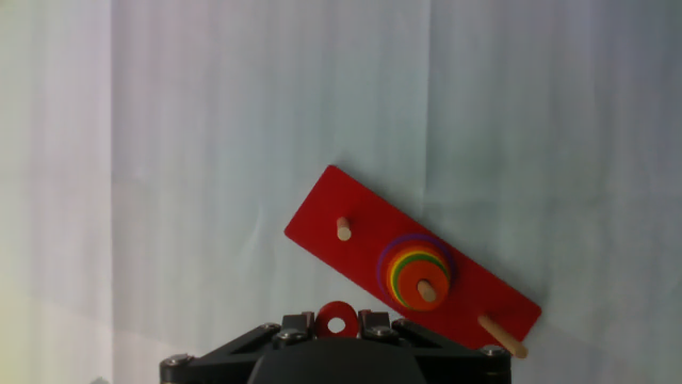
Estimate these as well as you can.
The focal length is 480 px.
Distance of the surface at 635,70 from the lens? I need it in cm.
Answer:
33.8
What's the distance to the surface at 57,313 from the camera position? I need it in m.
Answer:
0.336
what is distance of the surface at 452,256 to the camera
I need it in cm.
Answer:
33.2
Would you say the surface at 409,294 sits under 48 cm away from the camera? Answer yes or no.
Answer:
Yes
